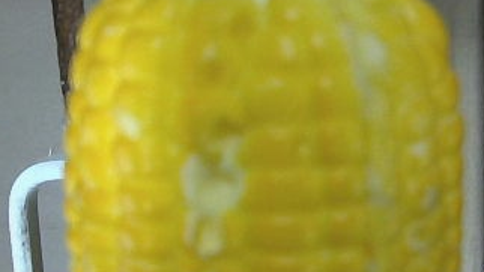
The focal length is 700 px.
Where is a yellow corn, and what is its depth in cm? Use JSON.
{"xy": [263, 139], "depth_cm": 8.6}
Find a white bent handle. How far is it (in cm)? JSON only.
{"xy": [23, 199], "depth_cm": 25.3}
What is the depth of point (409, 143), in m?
0.090
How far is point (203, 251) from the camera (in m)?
0.088
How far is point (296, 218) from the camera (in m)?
0.086
